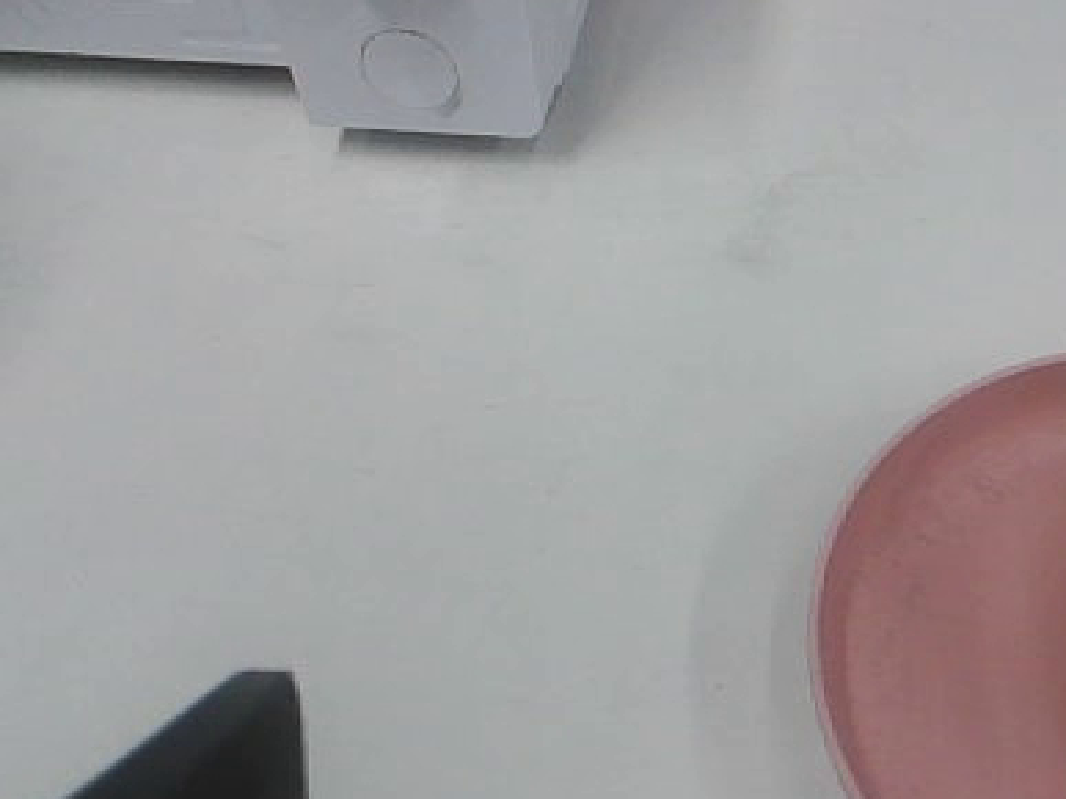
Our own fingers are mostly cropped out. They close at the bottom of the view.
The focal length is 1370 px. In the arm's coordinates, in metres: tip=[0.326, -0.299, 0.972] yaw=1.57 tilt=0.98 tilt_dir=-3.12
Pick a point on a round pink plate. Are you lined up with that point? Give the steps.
Round pink plate: at (968, 626)
Where the gripper would land, going straight down: below the image
Offset right in the image ≈ 0.076 m
Offset up in the image ≈ 0.132 m
Image right, in the arm's axes = (cos(yaw), sin(yaw)) = (cos(1.57), sin(1.57)) = (0.001, 1.000)
Image up, in the arm's axes = (-sin(yaw), cos(yaw)) = (-1.000, 0.001)
Move = offset right × image right + offset up × image up = 0.076 × (0.001, 1.000) + 0.132 × (-1.000, 0.001) = (-0.132, 0.076) m
New position = tip + move = (0.326, -0.299) + (-0.132, 0.076) = (0.194, -0.223) m
Length of the move = √((-0.132)² + 0.076²) = 0.152 m
Lined up (within 0.02 m)? 0.152 ≥ 0.02, so no
